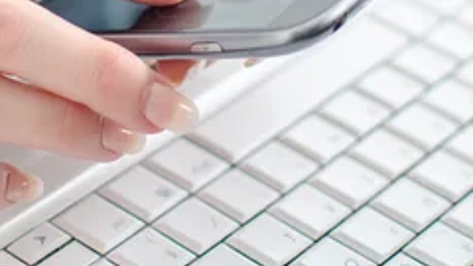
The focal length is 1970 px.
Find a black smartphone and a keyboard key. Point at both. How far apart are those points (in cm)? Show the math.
Black smartphone: at (243, 2), depth ≈ 53.1 cm
Keyboard key: at (142, 194), depth ≈ 53.6 cm
Gap in the image plane ≈ 5.9 cm
Depth gap = 53.6 − 53.1 = 0.5 cm
Distance = √(gap in the image plane² + depth gap²) = √(5.9² + 0.5²) = 5.9 cm
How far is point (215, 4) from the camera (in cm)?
53.3
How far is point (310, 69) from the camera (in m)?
0.586
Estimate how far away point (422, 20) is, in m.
0.605
